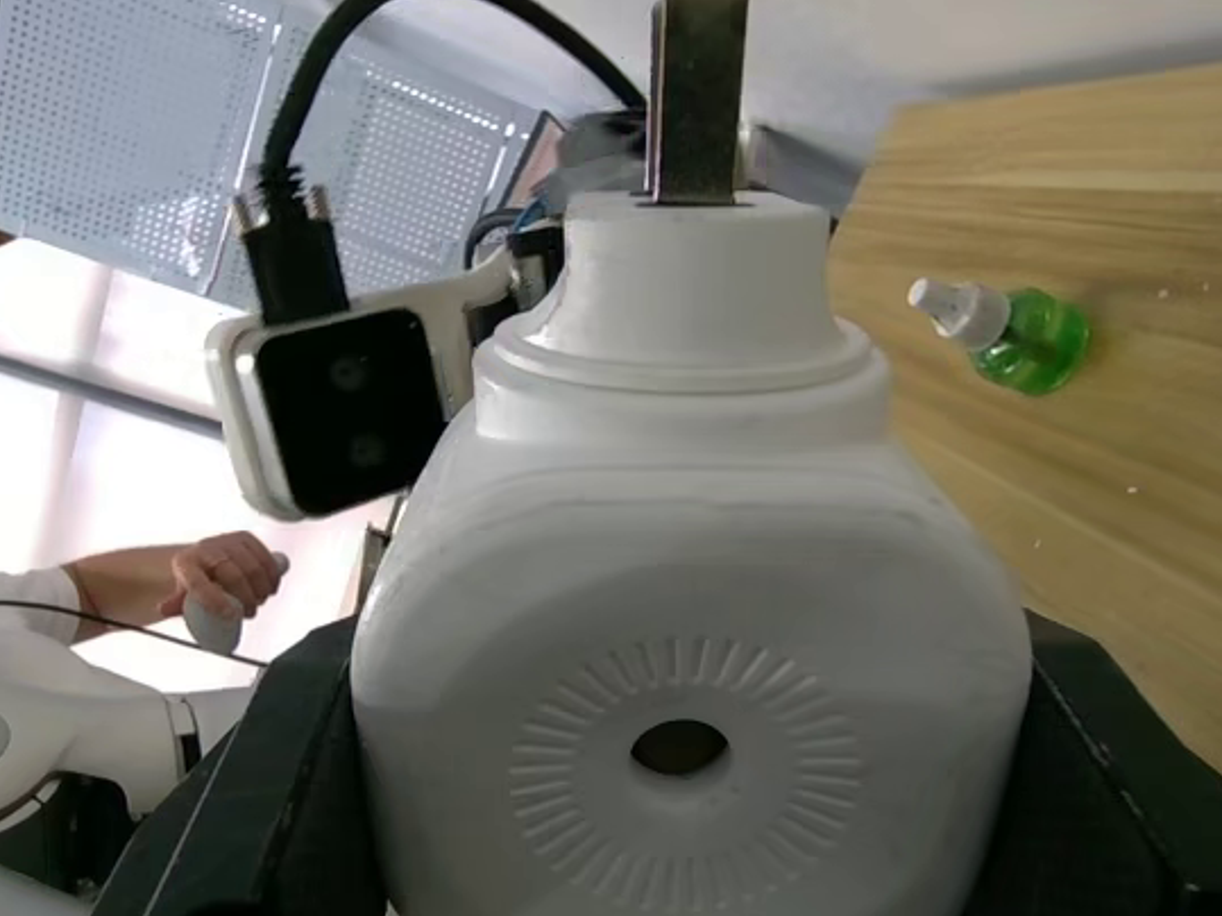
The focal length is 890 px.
- If air were blown at the green bottle at [1025, 338] from the photo's middle outward, which way would the green bottle at [1025, 338] be pushed, right or left?
- right
- Sorting the image centre and the green bottle at [1025, 338] by x ascending, which comes first, the object or the centre?
- the centre
